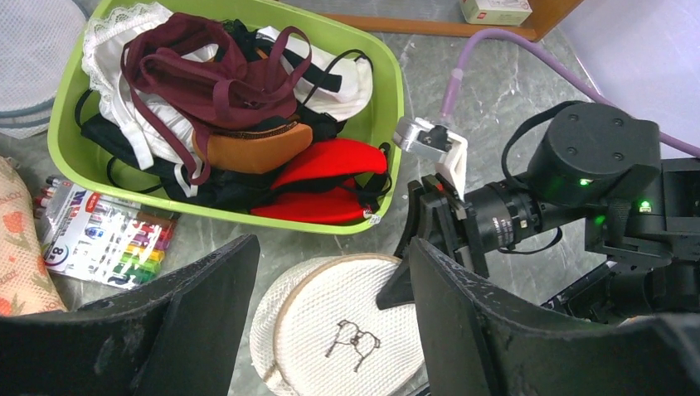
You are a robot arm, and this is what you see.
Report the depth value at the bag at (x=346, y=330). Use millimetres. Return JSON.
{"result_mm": 348}
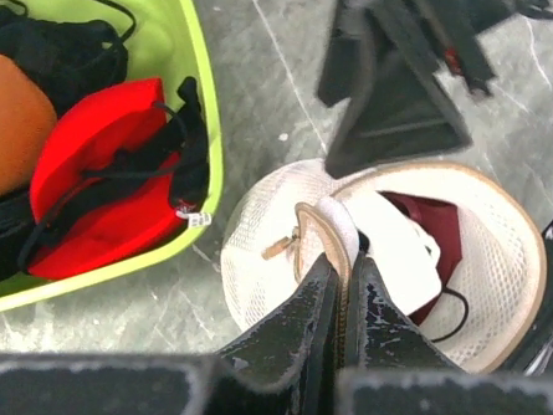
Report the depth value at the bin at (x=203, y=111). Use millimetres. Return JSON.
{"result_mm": 396}
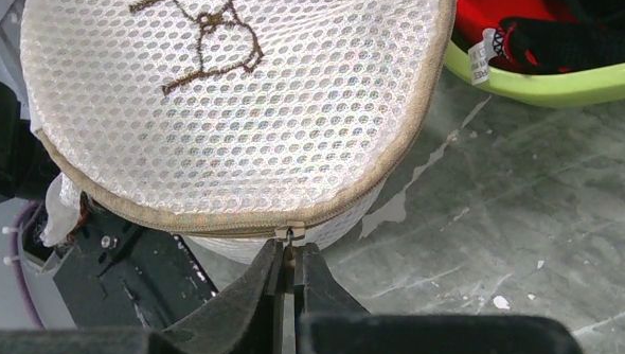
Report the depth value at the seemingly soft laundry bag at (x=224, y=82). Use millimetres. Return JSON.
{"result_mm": 163}
